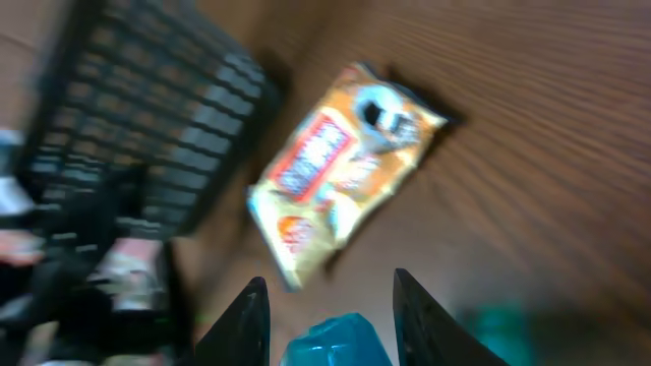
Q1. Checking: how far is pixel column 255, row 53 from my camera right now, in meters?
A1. about 0.663 m

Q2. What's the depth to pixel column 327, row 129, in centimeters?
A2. about 30.6 cm

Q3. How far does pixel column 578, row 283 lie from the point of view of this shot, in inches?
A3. about 7.4 in

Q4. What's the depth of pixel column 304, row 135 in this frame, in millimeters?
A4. about 317 mm

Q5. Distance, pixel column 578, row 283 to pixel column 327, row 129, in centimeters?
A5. about 21.4 cm

